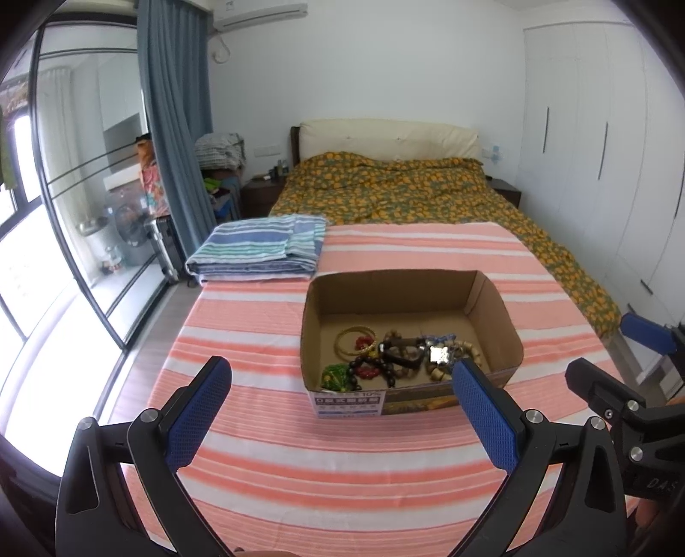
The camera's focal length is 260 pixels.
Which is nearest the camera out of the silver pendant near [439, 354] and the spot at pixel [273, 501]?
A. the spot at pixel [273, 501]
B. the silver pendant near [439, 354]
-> A.
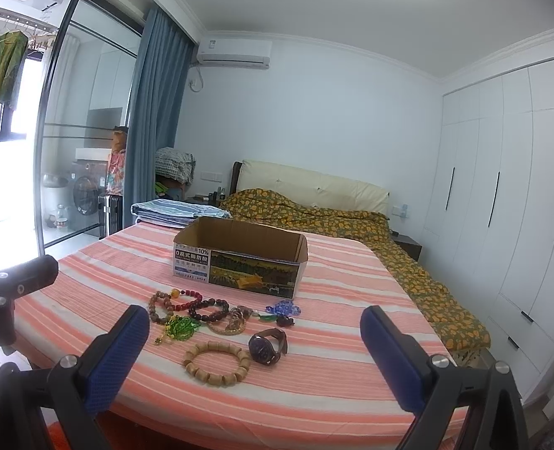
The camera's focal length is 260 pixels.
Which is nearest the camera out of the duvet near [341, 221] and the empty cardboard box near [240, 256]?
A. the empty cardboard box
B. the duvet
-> A.
